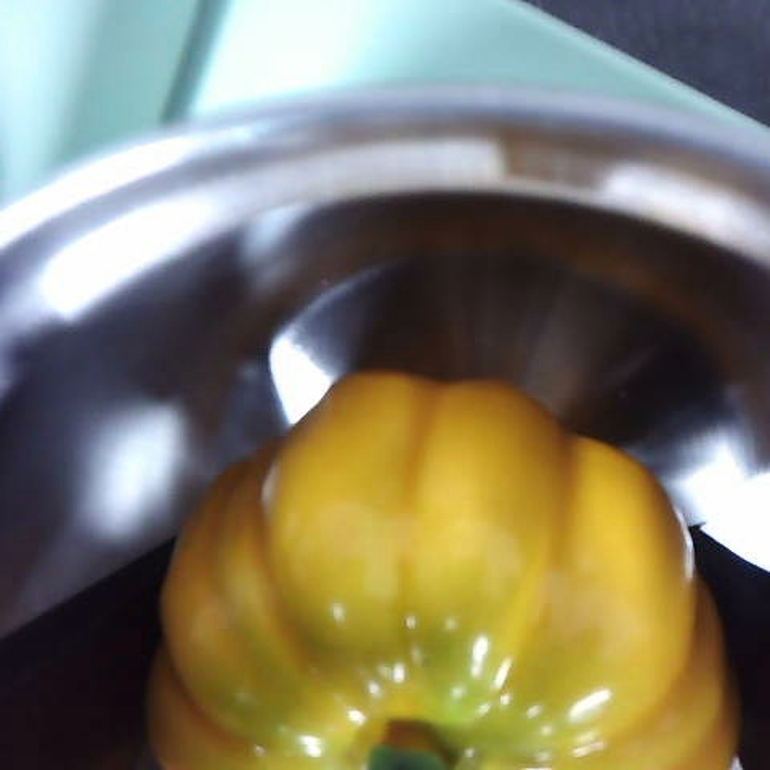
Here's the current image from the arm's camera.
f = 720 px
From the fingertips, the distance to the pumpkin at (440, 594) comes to 51 millimeters.
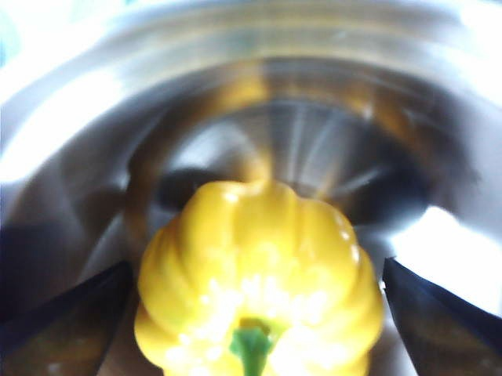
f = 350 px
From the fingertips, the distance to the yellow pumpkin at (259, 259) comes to 39 millimeters.
